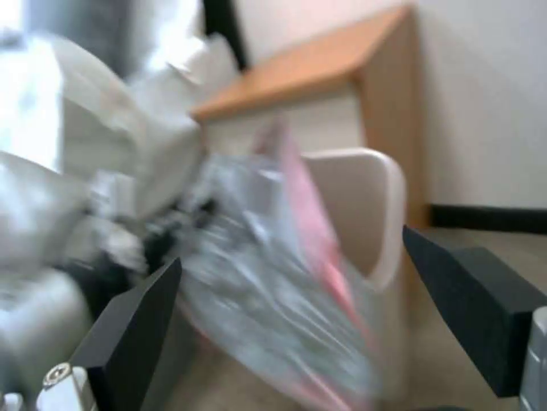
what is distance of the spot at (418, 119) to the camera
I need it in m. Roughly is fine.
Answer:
0.64
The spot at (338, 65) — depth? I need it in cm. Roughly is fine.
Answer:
43
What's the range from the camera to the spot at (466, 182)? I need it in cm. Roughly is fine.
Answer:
68
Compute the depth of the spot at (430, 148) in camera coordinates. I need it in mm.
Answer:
698
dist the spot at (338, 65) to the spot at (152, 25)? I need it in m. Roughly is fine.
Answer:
0.54
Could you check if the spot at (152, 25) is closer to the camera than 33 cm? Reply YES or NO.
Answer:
NO
